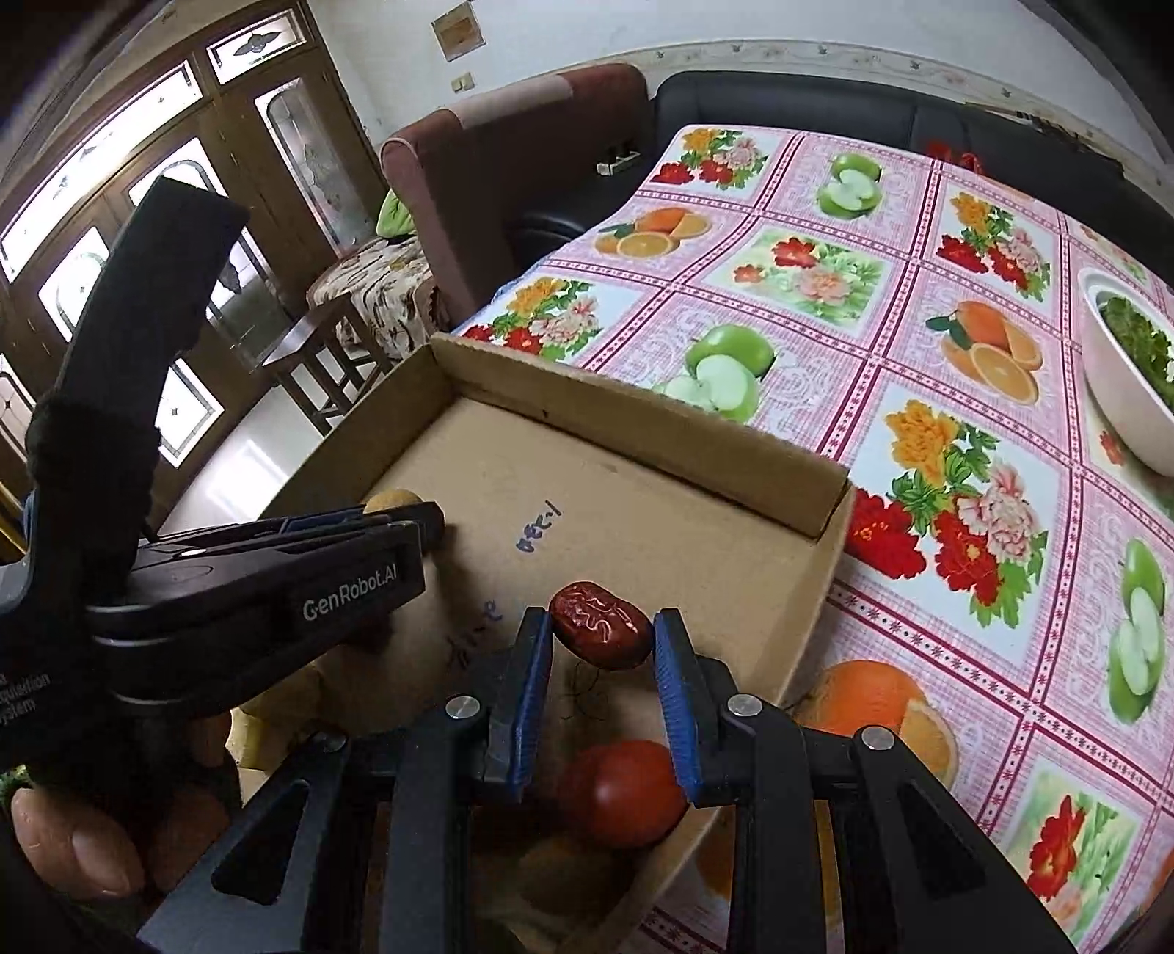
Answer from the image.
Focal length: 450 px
1. From the camera, how far is the pink fruit-print cloth? Roughly is fine.
192 millimetres
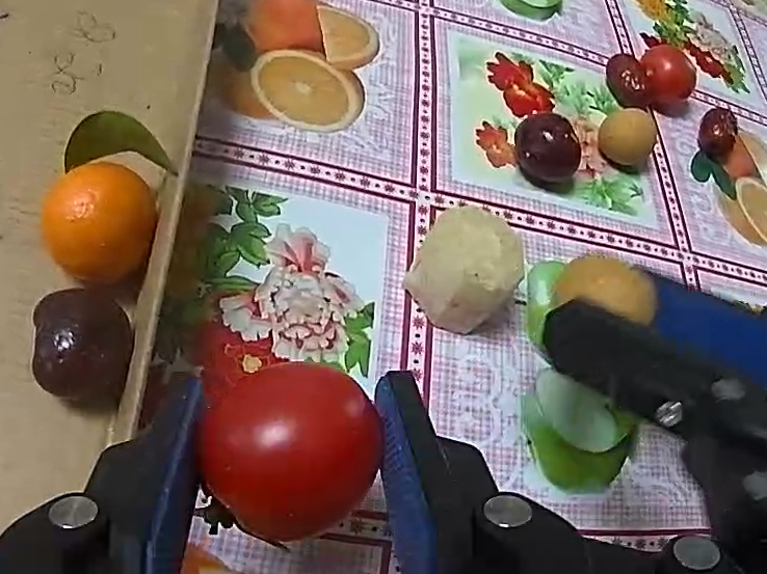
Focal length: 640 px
2. From the camera, how far is the pale peeled fruit seen at x=467, y=268? Roughly is fine.
180 millimetres
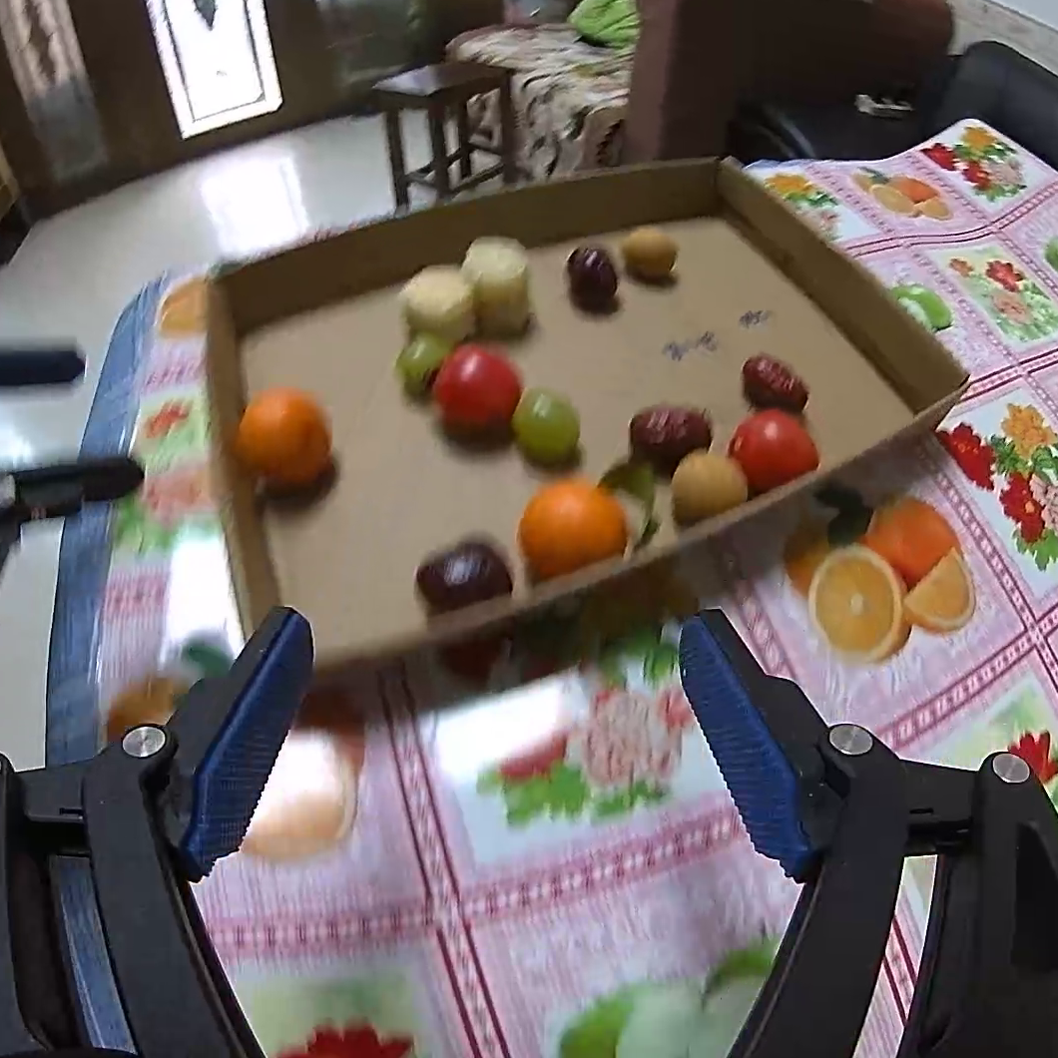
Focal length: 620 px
3. From the camera, how far is the tomato seen at x=773, y=445? Roughly is fine.
202 millimetres
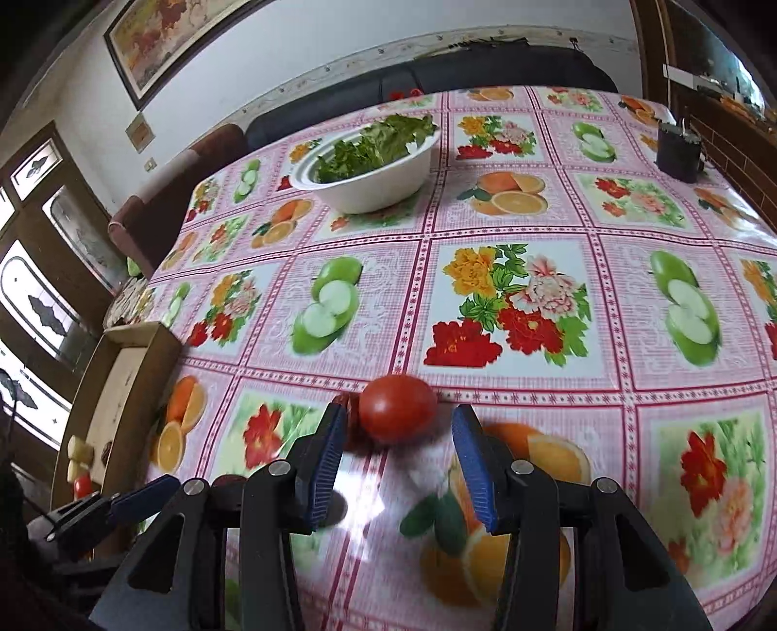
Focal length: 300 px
4. From the camera, how far is the red tomato seen at x=397, y=406? Roughly is fine.
123 millimetres
